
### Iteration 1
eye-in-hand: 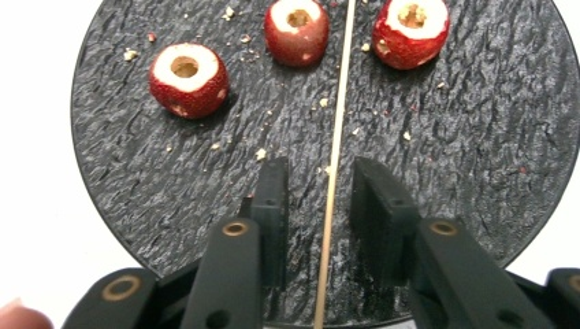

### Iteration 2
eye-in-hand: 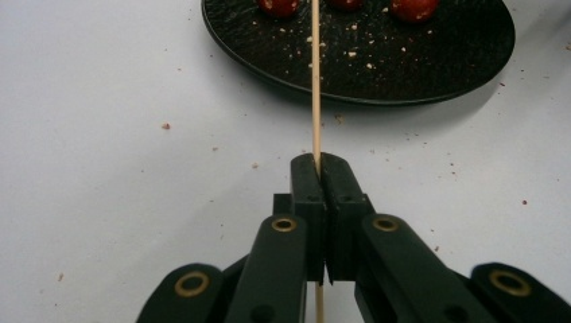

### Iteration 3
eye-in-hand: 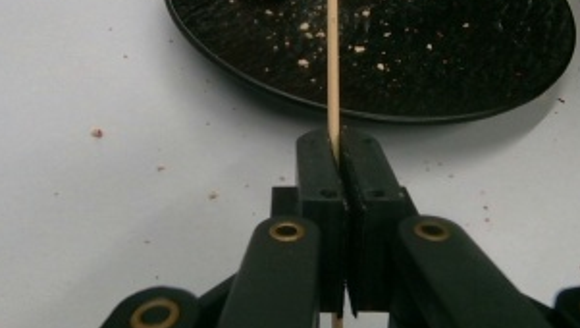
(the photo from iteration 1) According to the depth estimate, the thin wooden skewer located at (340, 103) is 5 inches from the camera.
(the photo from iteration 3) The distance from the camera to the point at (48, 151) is 6 inches.
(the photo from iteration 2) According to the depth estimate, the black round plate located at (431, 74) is 7 inches from the camera.
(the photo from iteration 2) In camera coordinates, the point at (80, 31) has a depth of 8 inches.
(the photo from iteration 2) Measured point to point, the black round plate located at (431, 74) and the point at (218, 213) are 6 inches apart.
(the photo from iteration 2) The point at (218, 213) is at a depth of 5 inches.
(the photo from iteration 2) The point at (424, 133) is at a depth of 6 inches.
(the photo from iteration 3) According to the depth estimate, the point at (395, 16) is 9 inches from the camera.
